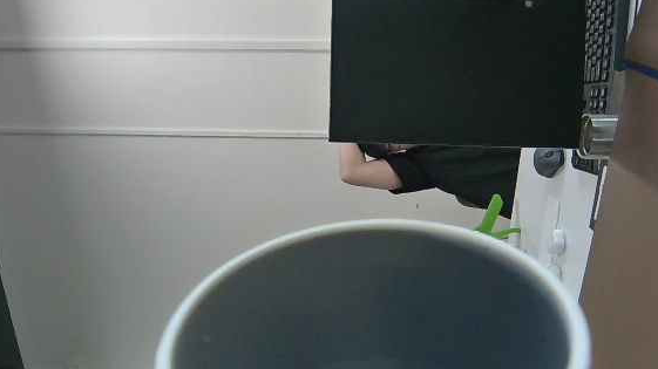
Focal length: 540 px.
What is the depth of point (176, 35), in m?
2.560
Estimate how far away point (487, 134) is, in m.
0.679
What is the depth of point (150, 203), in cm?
287.9
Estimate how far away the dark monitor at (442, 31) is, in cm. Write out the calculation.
Actual span ~ 31.1 cm
Edges: (332, 29), (582, 34)
Span in the image = sqrt((582 - 332)**2 + (34 - 29)**2) = 250 px
Depth = focal length * actual span / span in the image = 540 * 31.1 / 250 = 67.2 cm
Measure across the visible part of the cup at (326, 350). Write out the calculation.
Actual span ~ 9.1 cm
Edges: (157, 350), (589, 350)
Span in the image = 589 - 157 = 432 px
